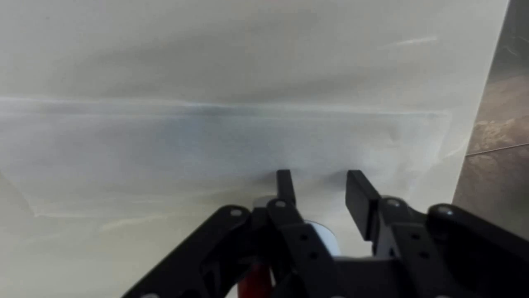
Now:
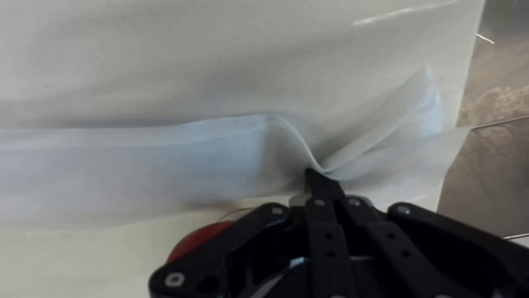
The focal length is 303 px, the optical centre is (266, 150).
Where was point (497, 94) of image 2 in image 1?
[484, 126]
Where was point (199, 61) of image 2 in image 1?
[267, 97]
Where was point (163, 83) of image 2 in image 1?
[234, 113]
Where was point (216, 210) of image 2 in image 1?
hidden
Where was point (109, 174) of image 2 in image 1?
[169, 190]
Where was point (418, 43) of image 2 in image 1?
[443, 89]
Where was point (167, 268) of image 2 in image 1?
on the gripper
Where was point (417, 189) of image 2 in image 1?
hidden
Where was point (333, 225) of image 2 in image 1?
on the gripper
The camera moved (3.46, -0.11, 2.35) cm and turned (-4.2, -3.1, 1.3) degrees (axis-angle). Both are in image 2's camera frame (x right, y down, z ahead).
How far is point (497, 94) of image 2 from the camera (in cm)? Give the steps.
Same point in image 1: (484, 126)
Lens distortion: small
Corrected for the turn = (484, 126) rotated by (4.2, 3.1, -1.3) degrees = (511, 97)
Disparity in x = 511 − 497 = 14 px
Pixels from centre = 511 − 266 = 245 px
Depth = (focal length × move right − pixels from centre × move ahead) / disparity = (303 × 3.46 − 245 × 2.35) / 14 = (1048.38 − 575.75) / 14 = 472.63 / 14 = 33.8 cm
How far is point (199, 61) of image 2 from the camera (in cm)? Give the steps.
Same point in image 1: (267, 97)
Lens distortion: small
Corrected for the turn = (267, 97) rotated by (4.2, 3.1, -1.3) degrees = (282, 73)
Disparity in x = 282 − 199 = 83 px
Pixels from centre = 282 − 266 = 16 px
Depth = (focal length × move right − pixels from centre × move ahead) / disparity = (303 × 3.46 − 16 × 2.35) / 83 = (1048.38 − 37.6) / 83 = 1010.78 / 83 = 12.2 cm
